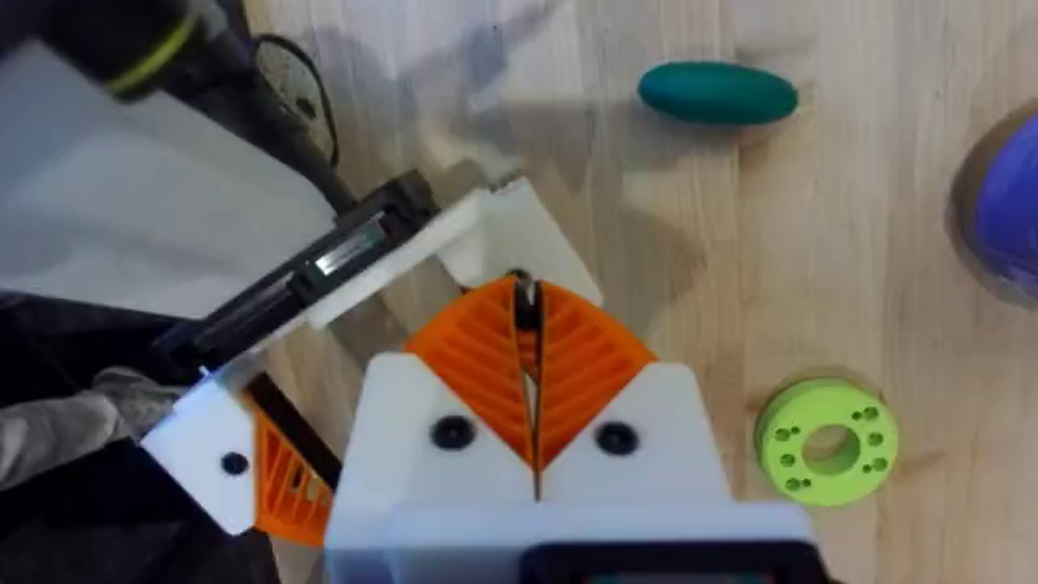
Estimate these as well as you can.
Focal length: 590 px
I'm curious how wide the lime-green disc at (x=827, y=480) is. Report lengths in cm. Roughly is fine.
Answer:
Approx. 9 cm
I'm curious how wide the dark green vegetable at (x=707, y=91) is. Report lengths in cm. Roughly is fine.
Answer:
Approx. 3 cm
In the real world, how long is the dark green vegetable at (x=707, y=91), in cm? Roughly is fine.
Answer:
Approx. 9 cm
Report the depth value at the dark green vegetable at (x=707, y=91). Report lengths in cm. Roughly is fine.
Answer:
Approx. 33 cm
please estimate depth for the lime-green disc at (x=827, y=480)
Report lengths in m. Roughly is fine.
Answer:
Approx. 0.40 m
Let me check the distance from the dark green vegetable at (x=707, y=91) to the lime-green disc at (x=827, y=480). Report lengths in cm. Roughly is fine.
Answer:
Approx. 27 cm
